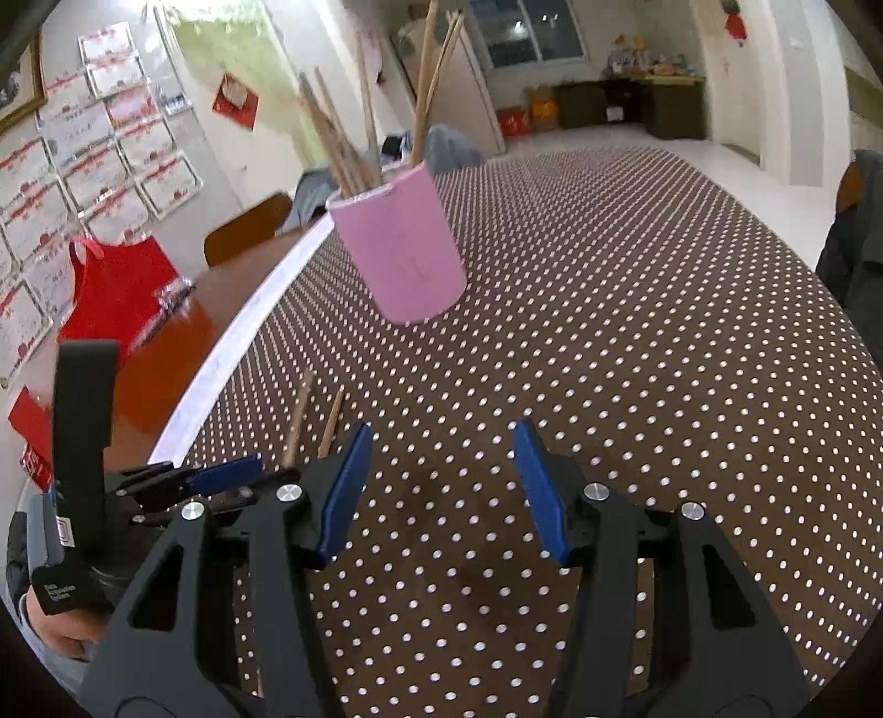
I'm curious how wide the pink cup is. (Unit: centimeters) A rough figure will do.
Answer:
7
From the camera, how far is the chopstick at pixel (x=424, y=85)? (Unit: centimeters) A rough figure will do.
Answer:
18
